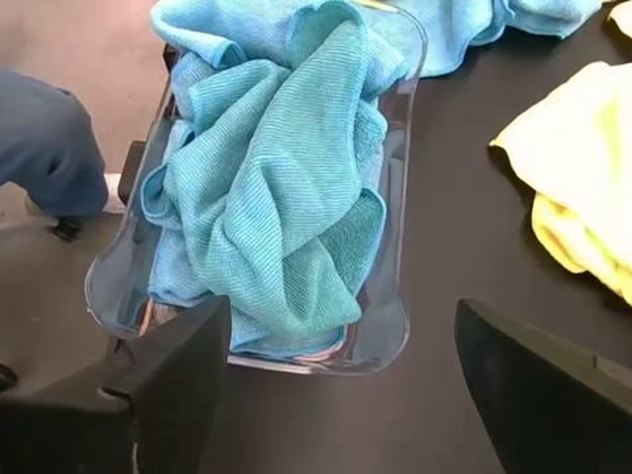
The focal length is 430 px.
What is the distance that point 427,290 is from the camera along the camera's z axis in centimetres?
35.5

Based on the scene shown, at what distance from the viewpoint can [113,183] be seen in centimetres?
109.8

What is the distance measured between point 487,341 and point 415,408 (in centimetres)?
25.7

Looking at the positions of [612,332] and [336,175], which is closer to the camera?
[336,175]

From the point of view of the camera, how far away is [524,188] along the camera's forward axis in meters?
0.40

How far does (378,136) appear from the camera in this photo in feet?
0.85

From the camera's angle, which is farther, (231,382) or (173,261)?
(231,382)

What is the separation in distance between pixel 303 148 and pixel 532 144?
25.7cm

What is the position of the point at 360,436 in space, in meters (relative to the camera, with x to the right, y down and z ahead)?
(0.032, 0.146, 0.311)

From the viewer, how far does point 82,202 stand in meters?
0.87

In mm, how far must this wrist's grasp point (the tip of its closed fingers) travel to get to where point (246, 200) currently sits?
128

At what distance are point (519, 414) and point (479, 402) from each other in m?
0.01

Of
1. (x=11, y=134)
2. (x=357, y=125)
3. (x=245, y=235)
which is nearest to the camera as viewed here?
(x=245, y=235)

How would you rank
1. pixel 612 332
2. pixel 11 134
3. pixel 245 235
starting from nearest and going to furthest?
1. pixel 245 235
2. pixel 612 332
3. pixel 11 134

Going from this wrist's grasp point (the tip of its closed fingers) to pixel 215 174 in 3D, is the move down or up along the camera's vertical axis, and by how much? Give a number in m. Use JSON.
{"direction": "up", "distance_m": 0.055}

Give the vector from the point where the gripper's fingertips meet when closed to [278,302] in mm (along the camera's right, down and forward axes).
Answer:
(-28, 14, 107)

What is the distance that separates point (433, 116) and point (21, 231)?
3.672ft

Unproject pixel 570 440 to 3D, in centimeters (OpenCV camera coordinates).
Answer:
(4.1, 3.3, 6.9)

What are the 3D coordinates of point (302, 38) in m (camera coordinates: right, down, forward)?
(-0.009, -0.124, 0.268)

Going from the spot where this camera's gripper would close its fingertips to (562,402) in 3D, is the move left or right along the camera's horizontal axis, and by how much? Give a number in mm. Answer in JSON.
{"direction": "right", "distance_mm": 32}

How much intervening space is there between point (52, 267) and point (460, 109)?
1065 millimetres

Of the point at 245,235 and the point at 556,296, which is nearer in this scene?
the point at 245,235

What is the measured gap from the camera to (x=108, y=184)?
42.98 inches

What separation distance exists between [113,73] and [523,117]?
1.26 meters

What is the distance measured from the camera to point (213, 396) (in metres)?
0.09

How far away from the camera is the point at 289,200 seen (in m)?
0.24

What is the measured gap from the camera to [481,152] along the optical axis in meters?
0.41
